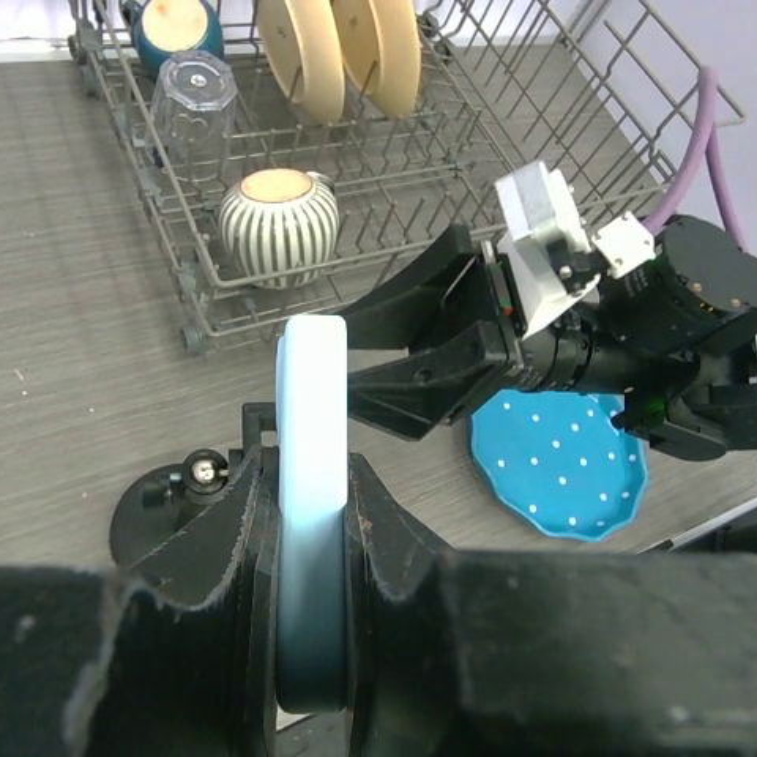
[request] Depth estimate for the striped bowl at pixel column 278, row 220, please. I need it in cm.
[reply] 48.5 cm
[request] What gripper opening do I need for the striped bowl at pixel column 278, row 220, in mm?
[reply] 95 mm
